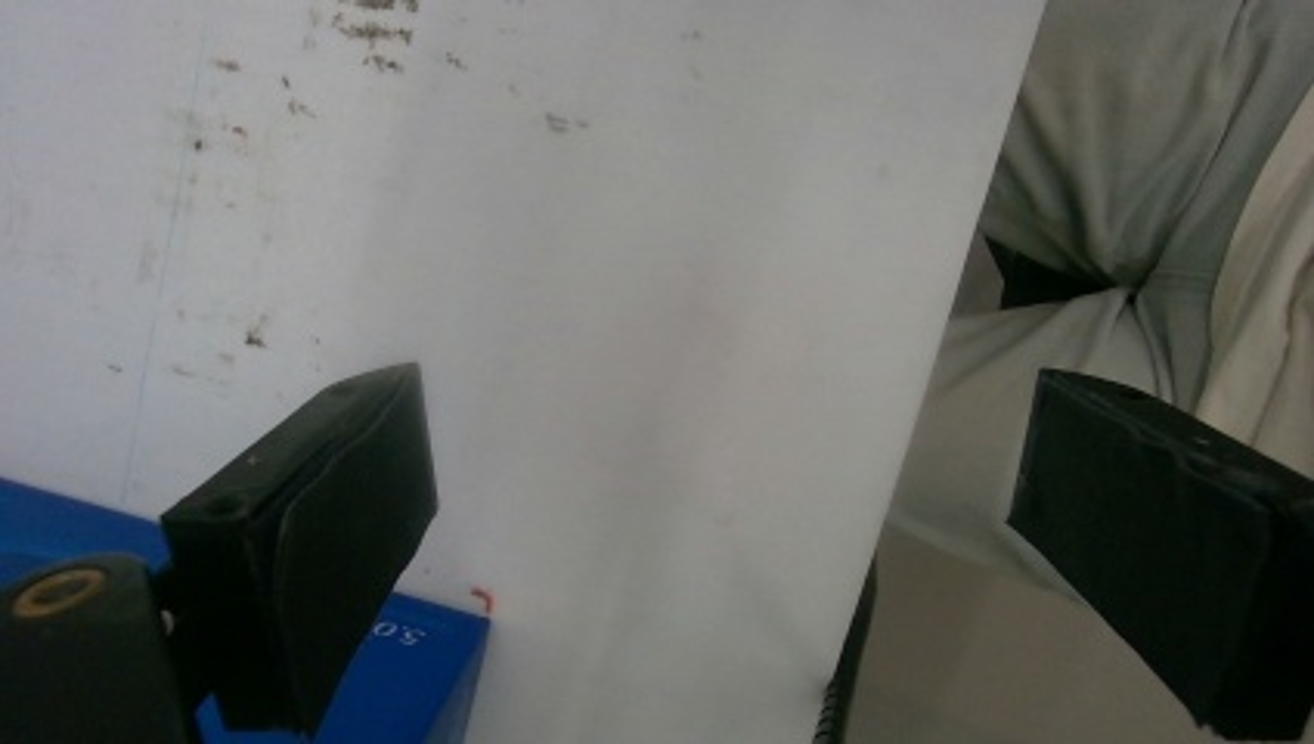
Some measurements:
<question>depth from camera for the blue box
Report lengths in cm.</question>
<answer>23.0</answer>
